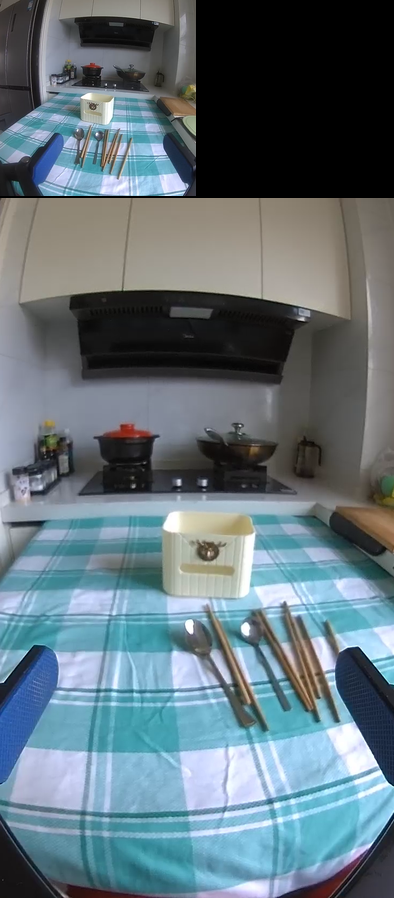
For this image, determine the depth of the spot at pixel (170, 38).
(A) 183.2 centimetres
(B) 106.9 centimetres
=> B
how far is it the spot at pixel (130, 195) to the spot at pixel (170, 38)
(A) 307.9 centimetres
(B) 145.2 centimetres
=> B
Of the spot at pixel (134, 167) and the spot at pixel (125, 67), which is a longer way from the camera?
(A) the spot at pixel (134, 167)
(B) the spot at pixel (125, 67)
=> B
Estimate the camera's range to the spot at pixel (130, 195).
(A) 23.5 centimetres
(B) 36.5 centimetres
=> A
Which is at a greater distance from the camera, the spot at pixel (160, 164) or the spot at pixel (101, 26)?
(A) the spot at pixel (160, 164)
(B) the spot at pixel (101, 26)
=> B
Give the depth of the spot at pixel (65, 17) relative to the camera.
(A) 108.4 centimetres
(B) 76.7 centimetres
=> A
